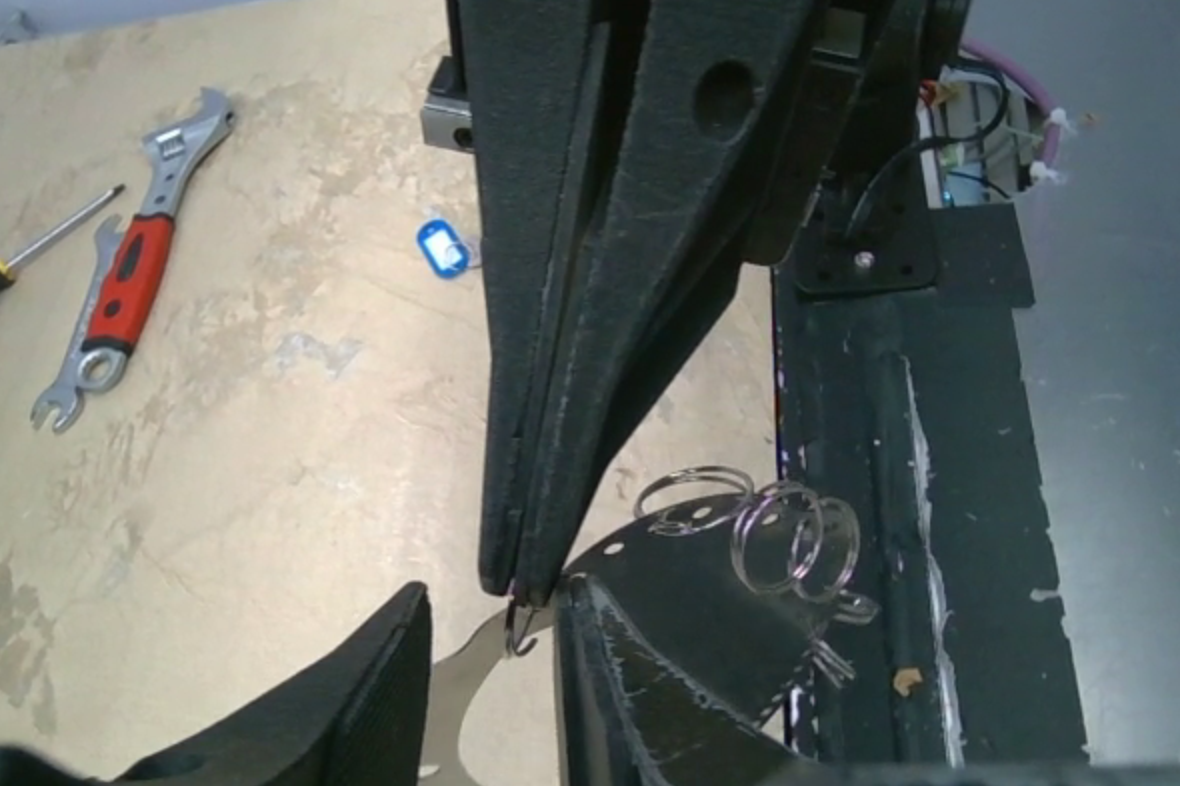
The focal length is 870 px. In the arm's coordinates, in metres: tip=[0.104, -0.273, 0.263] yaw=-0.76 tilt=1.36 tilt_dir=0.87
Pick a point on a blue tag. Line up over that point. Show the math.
Blue tag: at (445, 251)
Spot straight below the gripper: (504, 588)
Error right in the picture ≈ -0.119 m
Error up in the picture ≈ 0.306 m
Picture right, in the arm's axes = (cos(yaw), sin(yaw)) = (cos(-0.76), sin(-0.76)) = (0.725, -0.689)
Picture up, in the arm's axes = (-sin(yaw), cos(yaw)) = (0.689, 0.725)
Move = error right × picture right + error up × picture up = -0.119 × (0.725, -0.689) + 0.306 × (0.689, 0.725) = (0.125, 0.304) m
Goal = tip + move = (0.104, -0.273) + (0.125, 0.304) = (0.229, 0.031) m
Length of the move = √(0.125² + 0.304²) = 0.329 m
Lined up before moving (within 0.02 m)? 0.329 ≥ 0.02, so no
